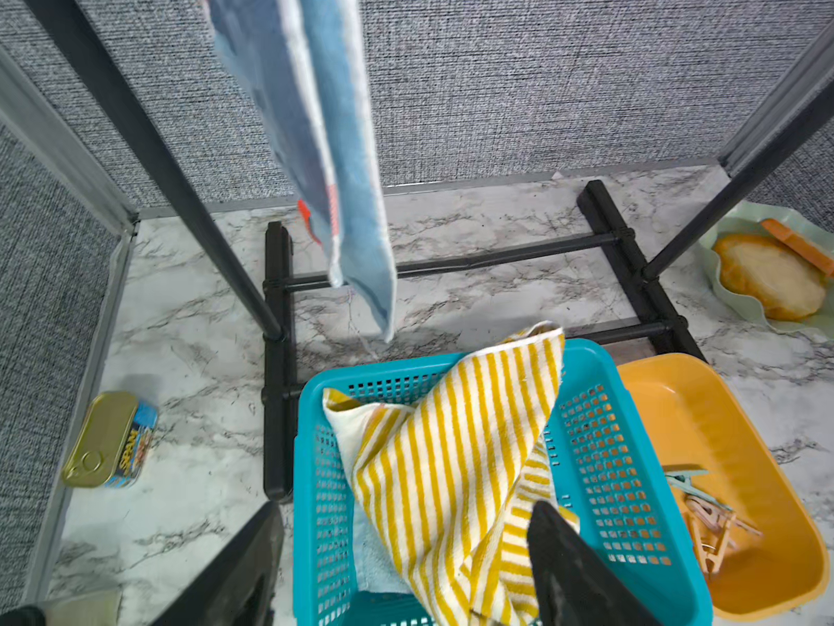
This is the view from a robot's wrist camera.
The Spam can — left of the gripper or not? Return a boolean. true
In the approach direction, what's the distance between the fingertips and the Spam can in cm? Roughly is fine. It's 23 cm.
